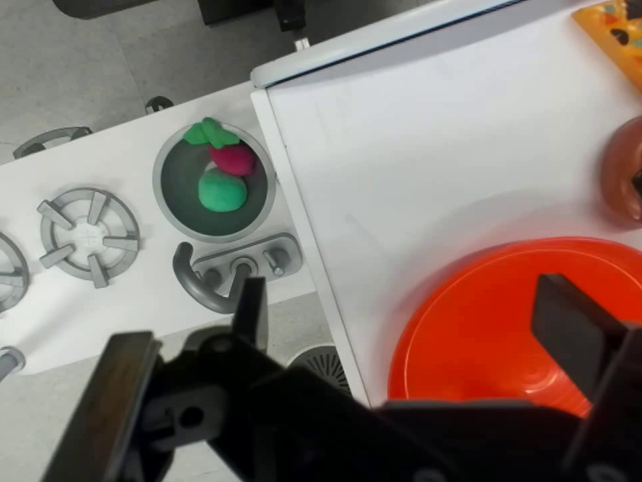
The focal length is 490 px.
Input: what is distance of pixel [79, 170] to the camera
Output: 25.0 inches
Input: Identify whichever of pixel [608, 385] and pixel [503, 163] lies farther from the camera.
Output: pixel [503, 163]
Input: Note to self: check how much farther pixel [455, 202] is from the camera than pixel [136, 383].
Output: 7.0 inches
